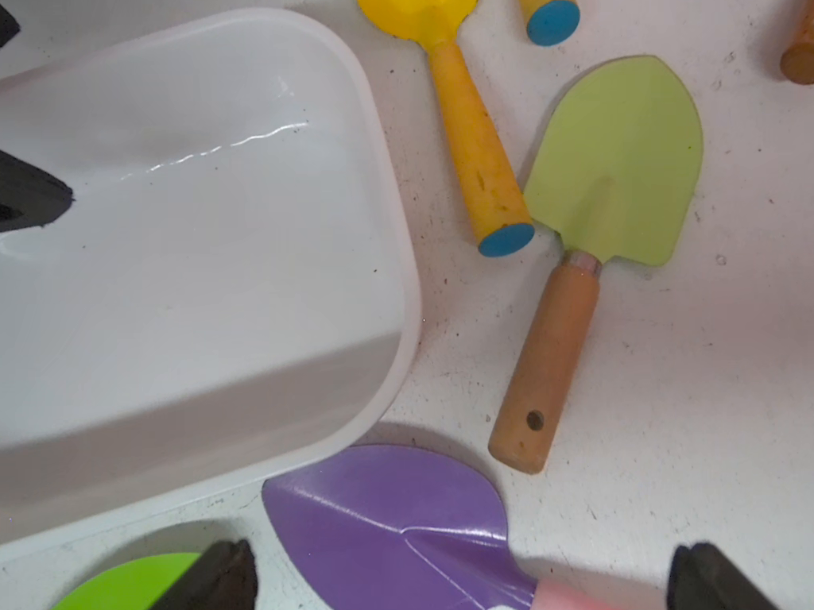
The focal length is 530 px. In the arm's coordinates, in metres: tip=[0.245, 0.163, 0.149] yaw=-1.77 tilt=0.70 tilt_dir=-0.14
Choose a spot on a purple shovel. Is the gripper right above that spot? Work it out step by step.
Purple shovel: pixel (396, 546)
Where the gripper would land: (492, 479)
Error right in the picture ≈ -0.041 m
Error up in the picture ≈ -0.026 m
Picture right, in the arm's axes = (cos(yaw), sin(yaw)) = (cos(-1.77), sin(-1.77)) = (-0.198, -0.980)
Picture up, in the arm's axes = (-sin(yaw), cos(yaw)) = (0.980, -0.198)
Move = error right * picture right + error up * picture up = -0.041 * (-0.198, -0.980) + (-0.026) * (0.980, -0.198) = (-0.017, 0.045) m
New position = tip + move = (0.245, 0.163) + (-0.017, 0.045) = (0.228, 0.208) m
Distance to move = sqrt((-0.017)^2 + 0.045^2) = 0.048 m
Lined up (within 0.02 m)? 0.048 >= 0.02, so no
